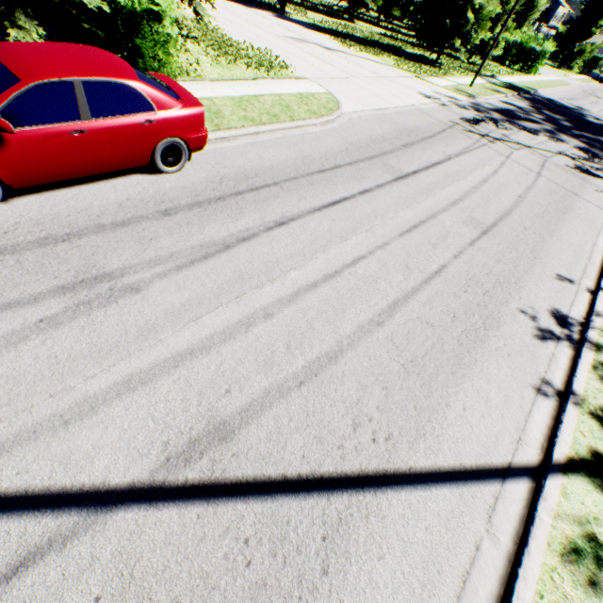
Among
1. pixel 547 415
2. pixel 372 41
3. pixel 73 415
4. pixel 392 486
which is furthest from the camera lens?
pixel 372 41

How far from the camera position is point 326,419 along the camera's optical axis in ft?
11.9

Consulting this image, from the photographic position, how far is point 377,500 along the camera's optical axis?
3197 millimetres

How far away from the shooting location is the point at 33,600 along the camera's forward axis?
88.1 inches

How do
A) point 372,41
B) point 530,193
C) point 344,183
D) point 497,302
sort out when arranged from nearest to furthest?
point 497,302 < point 344,183 < point 530,193 < point 372,41

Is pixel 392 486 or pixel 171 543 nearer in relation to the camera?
pixel 171 543

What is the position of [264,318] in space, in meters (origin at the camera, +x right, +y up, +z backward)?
(-0.54, -0.25, -4.35)

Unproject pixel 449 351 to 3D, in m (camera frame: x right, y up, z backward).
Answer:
(2.35, -0.80, -4.78)

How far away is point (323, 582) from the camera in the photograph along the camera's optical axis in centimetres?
268

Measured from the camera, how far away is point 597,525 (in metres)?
3.46

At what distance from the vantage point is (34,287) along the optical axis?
3.83 metres

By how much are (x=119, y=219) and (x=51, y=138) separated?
134cm

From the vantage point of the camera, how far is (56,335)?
351 centimetres

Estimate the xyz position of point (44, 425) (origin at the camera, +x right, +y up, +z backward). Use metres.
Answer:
(-2.50, -1.21, -2.94)

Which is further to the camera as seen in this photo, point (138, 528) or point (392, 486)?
point (392, 486)

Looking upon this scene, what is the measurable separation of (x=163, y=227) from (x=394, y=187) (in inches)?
234

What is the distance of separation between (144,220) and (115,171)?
1208mm

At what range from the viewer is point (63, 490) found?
2.67m

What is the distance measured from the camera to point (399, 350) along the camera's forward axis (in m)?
4.56

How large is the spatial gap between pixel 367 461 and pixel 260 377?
62.0 inches

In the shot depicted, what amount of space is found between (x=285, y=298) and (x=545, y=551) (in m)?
4.16

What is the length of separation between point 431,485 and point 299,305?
2810 millimetres

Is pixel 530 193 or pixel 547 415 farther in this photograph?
pixel 530 193
